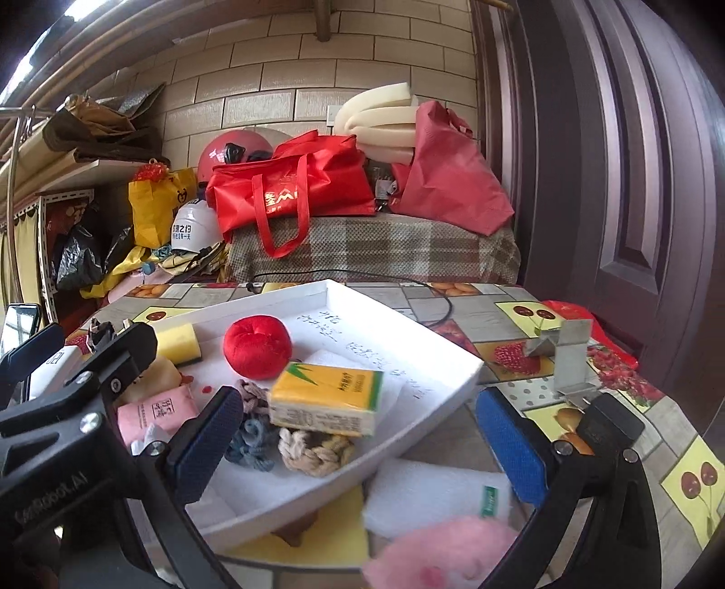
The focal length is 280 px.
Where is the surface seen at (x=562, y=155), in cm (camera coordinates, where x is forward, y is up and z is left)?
(51.6, 40.7, -54.4)

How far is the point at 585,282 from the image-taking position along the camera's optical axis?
57.3 centimetres

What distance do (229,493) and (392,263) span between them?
0.570m

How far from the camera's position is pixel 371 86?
0.749m

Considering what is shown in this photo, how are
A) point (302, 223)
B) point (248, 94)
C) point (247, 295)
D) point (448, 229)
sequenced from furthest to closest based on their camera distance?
point (248, 94) → point (448, 229) → point (302, 223) → point (247, 295)

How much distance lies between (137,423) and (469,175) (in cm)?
69.7

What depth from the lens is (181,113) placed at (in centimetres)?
70.3

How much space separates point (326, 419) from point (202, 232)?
0.707m

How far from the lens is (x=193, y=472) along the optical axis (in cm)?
6.1

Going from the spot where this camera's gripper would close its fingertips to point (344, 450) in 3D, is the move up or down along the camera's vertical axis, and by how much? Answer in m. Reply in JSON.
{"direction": "down", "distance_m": 0.054}

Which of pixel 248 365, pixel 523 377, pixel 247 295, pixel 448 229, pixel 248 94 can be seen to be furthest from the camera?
pixel 248 94

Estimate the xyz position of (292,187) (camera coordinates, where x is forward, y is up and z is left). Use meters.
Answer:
(0.553, 0.259, 0.144)

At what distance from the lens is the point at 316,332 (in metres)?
0.329

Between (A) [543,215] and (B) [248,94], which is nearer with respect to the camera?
(A) [543,215]

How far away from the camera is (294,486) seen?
0.150 m

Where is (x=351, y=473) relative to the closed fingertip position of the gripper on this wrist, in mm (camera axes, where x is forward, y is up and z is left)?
(6, -55, 5)

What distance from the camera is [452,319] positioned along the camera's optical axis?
404 millimetres

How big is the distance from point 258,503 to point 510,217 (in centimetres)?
66.6

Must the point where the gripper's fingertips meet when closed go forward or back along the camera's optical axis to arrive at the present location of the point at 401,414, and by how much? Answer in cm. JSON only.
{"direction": "forward", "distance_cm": 8.9}

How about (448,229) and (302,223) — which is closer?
(302,223)

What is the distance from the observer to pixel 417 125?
54.6cm

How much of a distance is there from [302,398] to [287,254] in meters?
0.509

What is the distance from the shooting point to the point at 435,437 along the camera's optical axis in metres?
0.201

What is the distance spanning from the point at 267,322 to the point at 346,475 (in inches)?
6.28

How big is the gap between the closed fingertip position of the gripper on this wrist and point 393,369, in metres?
0.152

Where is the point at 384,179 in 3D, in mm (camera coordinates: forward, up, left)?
(735, 362, -71)

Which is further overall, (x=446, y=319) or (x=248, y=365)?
(x=446, y=319)
